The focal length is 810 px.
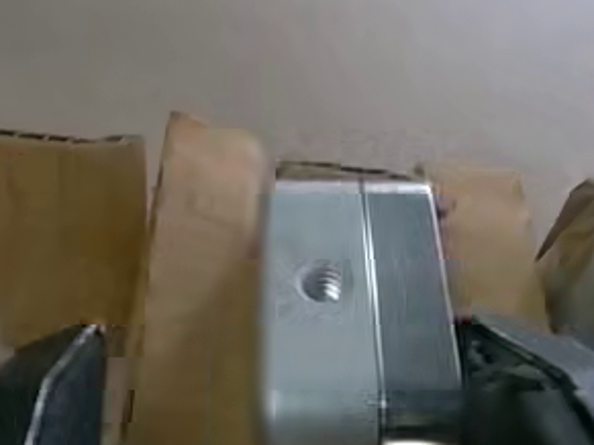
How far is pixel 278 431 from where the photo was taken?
3.21 inches

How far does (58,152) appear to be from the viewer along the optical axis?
114mm

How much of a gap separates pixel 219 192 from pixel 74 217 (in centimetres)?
2.2

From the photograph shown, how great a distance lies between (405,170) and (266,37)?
5.0 cm

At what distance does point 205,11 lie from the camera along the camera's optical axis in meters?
0.20

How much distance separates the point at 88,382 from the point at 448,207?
0.202ft

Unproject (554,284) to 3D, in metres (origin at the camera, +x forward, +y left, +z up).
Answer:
(0.127, -0.039, -0.010)

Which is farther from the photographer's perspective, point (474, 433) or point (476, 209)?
point (476, 209)

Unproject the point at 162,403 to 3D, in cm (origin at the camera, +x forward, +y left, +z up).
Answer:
(9.3, 1.6, -2.1)

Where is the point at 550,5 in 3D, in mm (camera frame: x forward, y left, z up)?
(229, -66, 57)

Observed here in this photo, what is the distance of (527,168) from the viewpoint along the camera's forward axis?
18.7 cm

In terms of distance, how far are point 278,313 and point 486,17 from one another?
0.15 m

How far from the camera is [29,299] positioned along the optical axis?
0.407ft

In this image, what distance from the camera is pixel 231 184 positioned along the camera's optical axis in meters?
0.12

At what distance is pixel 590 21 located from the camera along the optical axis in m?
0.23

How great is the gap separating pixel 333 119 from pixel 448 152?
0.086ft

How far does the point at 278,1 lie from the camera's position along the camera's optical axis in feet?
0.69

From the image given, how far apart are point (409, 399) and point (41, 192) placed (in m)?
0.06

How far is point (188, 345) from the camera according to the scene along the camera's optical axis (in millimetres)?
101

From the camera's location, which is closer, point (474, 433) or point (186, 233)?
point (474, 433)
